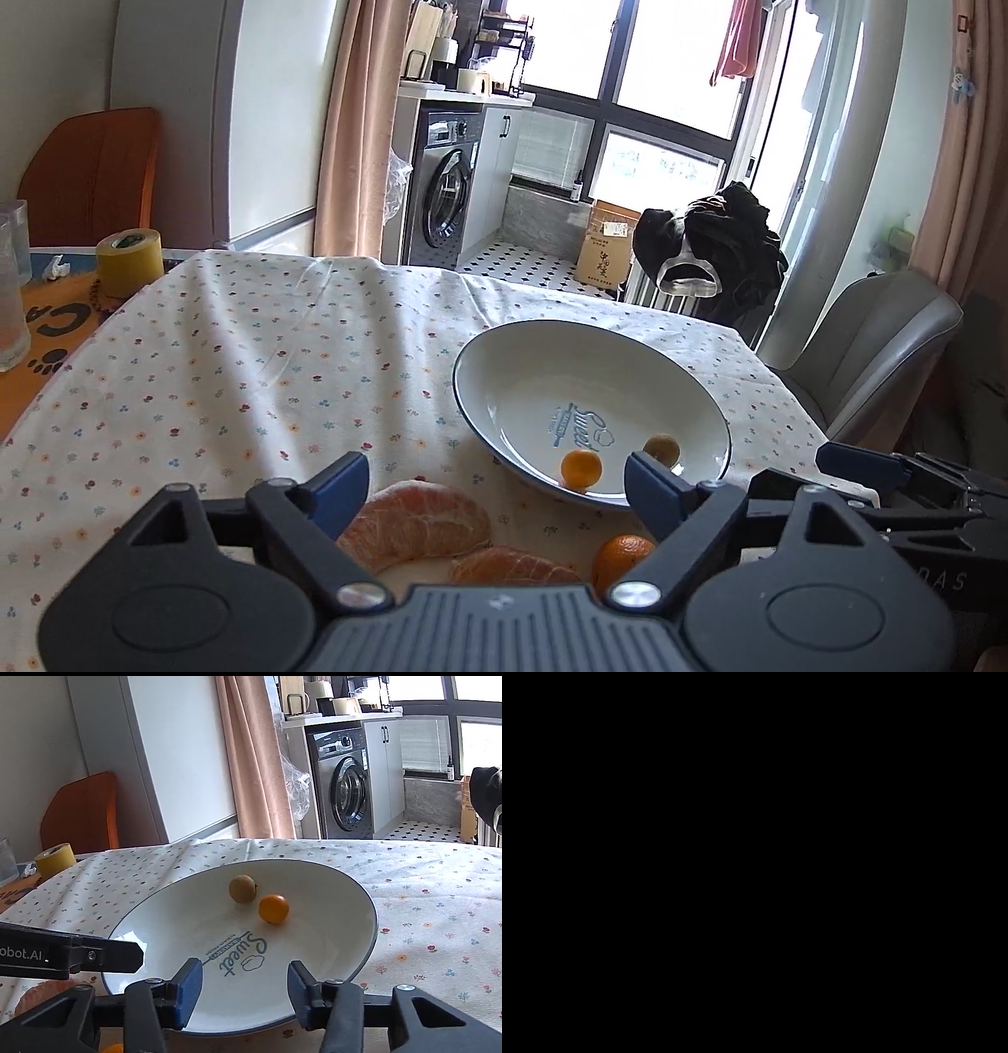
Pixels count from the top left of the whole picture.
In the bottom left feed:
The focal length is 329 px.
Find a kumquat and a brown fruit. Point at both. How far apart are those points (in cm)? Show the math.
Kumquat: pixel (273, 908), depth ~ 27.5 cm
Brown fruit: pixel (242, 888), depth ~ 30.4 cm
Offset in the image plane ~ 3.1 cm
Depth offset = 30.4 - 27.5 = 2.9 cm
Total distance = sqrt(offset in the image plane**2 + depth offset**2) = sqrt(3.1**2 + 2.9**2) = 4.2 cm
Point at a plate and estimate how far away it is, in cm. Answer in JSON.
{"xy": [361, 944], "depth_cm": 19.7}
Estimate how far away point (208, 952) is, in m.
0.267
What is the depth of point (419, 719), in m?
2.129
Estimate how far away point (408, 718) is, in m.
2.185
